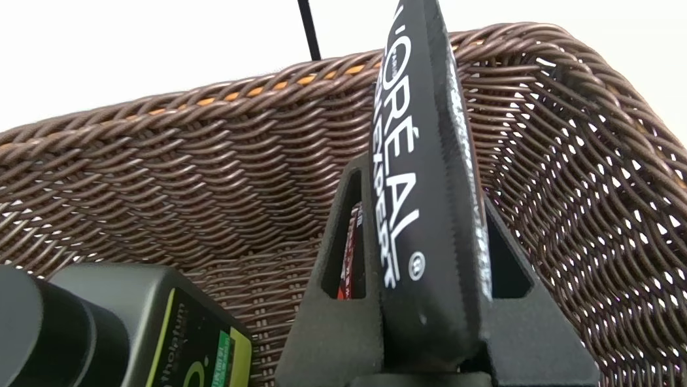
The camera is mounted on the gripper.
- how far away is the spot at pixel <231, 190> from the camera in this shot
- 21 cm
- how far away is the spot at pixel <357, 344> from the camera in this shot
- 8 cm
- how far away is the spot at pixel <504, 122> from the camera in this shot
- 20 cm
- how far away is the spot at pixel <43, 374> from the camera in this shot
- 9 cm
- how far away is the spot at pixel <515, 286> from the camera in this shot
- 9 cm
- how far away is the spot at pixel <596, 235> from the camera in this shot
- 17 cm
